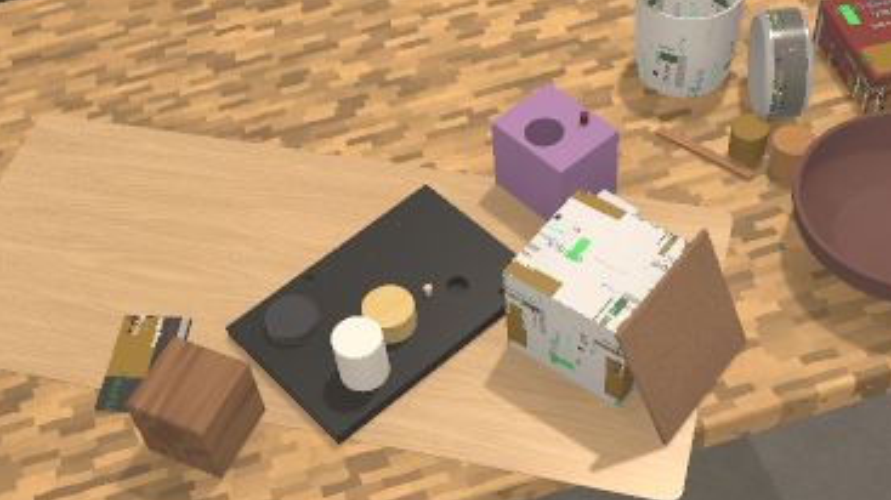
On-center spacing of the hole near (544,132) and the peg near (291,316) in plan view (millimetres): 228
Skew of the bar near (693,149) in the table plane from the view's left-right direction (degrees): 41
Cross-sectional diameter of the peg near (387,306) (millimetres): 38
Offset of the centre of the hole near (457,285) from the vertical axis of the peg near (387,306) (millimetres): 58
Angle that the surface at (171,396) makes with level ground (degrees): 0
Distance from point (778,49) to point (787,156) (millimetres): 81
